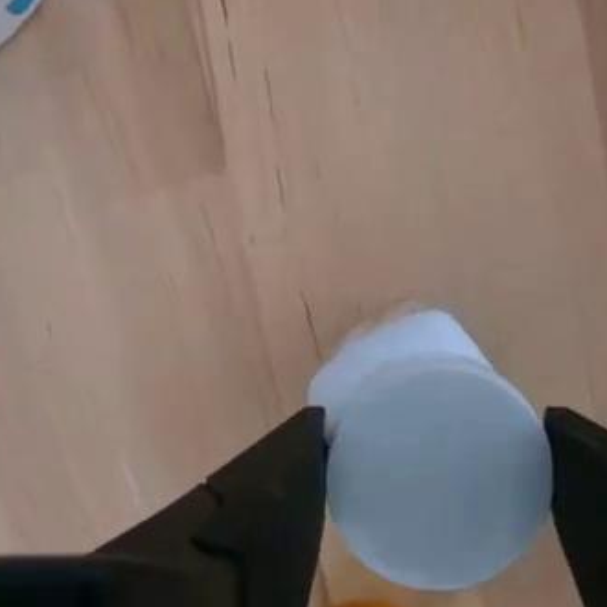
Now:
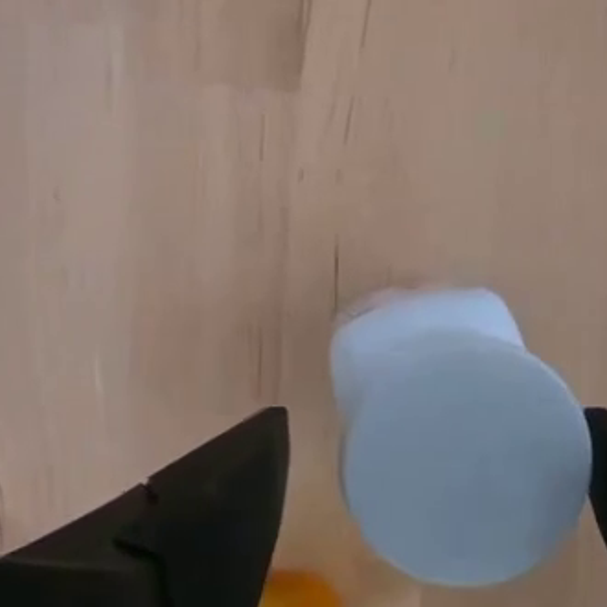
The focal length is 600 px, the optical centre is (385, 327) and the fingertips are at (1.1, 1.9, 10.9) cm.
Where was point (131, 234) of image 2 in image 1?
[120, 339]
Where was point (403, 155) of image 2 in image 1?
[339, 198]
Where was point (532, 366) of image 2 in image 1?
[482, 377]
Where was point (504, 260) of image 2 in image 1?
[462, 271]
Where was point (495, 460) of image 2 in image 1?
[458, 475]
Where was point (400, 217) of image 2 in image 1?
[353, 256]
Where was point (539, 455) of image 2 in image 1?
[497, 460]
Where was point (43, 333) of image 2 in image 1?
[70, 447]
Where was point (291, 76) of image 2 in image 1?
[217, 160]
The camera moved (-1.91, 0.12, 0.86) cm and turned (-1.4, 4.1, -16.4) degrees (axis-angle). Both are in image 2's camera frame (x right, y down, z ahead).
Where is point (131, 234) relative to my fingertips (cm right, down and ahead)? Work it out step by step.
Match in image 1: (120, 339)
Lens distortion: small
Without the rotation = (120, 339) rotated by (1.4, -4.1, 16.4) degrees = (77, 240)
Shift in x = 77 - 131 = -54 px
Pixels from centre = 77 - 385 = -308 px
Depth = (focal length * move right - pixels from centre * move ahead) / shift = (600 * (-1.91) - (-308) * 0.86) / (-54) = (-1146 - (-264.88)) / (-54) = -881.12 / (-54) = 16.3 cm
Right of the camera = (x - centre x) * depth / focal length = (131 - 385) * 16.3 / 600 = -6.9 cm
Down from the camera = (y - centre y) * depth / focal length = (234 - 327) * 16.3 / 600 = -2.5 cm
Offset = (right, down, depth) - fingertips = (-6.9, -2.5, 16.3) - (1.1, 1.9, 10.9) = (-8.0, -4.4, 5.4) cm
Between the fingers? no
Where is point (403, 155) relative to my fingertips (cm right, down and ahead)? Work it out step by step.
Match in image 1: (339, 198)
Lens distortion: small
Without the rotation = (339, 198) rotated by (1.4, -4.1, 16.4) degrees = (337, 168)
Shift in x = 337 - 403 = -66 px
Pixels from centre = 337 - 385 = -48 px
Depth = (focal length * move right - pixels from centre * move ahead) / shift = (600 * (-1.91) - (-48) * 0.86) / (-66) = (-1146 - (-41.28)) / (-66) = -1104.72 / (-66) = 16.7 cm
Right of the camera = (x - centre x) * depth / focal length = (403 - 385) * 16.7 / 600 = 0.5 cm
Down from the camera = (y - centre y) * depth / focal length = (155 - 327) * 16.7 / 600 = -4.8 cm
Offset = (right, down, depth) - fingertips = (0.5, -4.8, 16.7) - (1.1, 1.9, 10.9) = (-0.6, -6.7, 5.8) cm
Between the fingers? no
